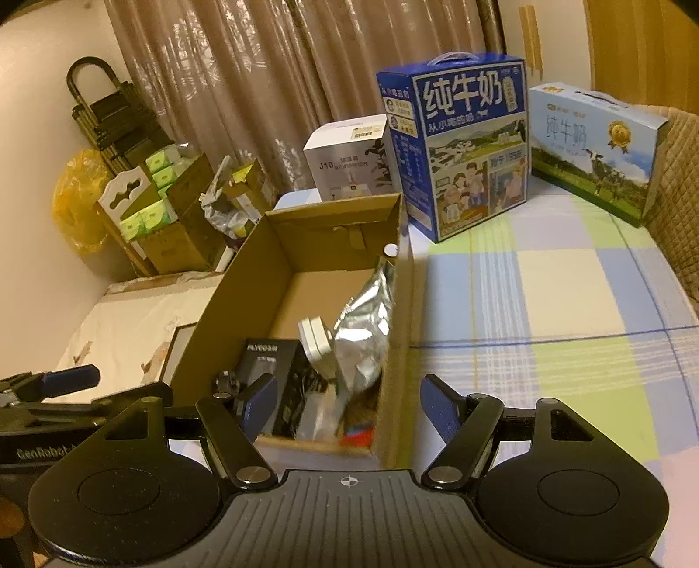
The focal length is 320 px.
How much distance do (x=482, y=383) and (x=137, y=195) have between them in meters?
1.55

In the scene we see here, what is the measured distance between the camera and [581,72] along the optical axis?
45.1 cm

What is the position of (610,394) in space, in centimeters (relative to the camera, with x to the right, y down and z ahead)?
(30.3, 10.6, 27.7)

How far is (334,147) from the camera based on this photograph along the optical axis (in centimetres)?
47.6

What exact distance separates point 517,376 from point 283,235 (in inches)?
15.38

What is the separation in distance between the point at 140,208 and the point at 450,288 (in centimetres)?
131.8

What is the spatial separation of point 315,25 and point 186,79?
0.77m

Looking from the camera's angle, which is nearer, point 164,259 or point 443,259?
point 443,259

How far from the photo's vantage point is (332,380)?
15.44 inches

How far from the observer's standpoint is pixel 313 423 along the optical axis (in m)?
0.32

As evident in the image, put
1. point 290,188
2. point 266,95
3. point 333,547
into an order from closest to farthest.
point 333,547 < point 266,95 < point 290,188

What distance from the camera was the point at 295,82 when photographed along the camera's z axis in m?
1.28

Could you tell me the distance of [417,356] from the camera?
0.40 m

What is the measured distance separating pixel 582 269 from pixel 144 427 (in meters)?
0.54

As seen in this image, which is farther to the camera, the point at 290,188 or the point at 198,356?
the point at 290,188

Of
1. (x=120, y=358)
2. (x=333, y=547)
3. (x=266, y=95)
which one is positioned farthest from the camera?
(x=266, y=95)

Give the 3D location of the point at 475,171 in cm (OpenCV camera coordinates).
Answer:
(19.7, -20.5, 45.6)

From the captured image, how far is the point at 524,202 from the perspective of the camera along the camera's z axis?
0.54m

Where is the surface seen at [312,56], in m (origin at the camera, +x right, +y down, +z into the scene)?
(-0.164, -1.094, 1.146)

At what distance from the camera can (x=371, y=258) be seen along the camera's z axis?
50.3 centimetres

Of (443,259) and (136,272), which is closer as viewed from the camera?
(443,259)

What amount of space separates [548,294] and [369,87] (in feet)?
4.30

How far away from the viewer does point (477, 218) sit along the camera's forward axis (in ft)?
1.71
